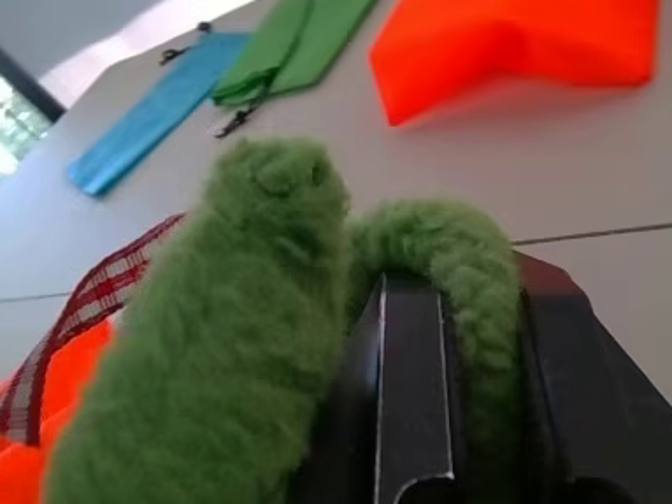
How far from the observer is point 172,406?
0.207 ft

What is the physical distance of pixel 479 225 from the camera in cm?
8.0

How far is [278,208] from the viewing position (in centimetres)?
6.8

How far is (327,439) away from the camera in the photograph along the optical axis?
0.06m

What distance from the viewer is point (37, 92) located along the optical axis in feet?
4.26

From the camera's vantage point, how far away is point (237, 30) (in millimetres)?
681

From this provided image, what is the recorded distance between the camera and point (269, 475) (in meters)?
0.06

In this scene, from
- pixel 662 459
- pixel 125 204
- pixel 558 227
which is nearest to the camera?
pixel 662 459

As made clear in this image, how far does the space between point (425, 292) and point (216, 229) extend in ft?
0.07

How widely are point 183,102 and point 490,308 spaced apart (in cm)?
59.7

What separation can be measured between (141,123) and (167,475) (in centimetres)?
63.6

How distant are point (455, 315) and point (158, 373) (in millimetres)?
30

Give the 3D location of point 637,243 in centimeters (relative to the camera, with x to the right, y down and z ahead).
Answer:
(10.0, -0.3, 22.3)

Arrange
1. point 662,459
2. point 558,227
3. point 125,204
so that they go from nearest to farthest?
point 662,459 < point 558,227 < point 125,204

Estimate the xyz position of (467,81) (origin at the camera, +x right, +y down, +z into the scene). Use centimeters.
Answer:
(6.3, -8.1, 32.7)

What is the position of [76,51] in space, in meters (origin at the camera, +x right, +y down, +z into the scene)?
(-0.436, -0.339, 1.205)

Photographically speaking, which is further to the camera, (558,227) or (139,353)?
(558,227)

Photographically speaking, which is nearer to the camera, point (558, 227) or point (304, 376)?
point (304, 376)

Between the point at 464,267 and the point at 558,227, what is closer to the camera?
the point at 464,267

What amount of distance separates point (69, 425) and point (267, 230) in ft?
0.08

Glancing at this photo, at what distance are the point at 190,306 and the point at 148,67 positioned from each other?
0.76 m

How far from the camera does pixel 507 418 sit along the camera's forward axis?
0.07m

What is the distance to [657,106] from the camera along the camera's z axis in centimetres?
25.7
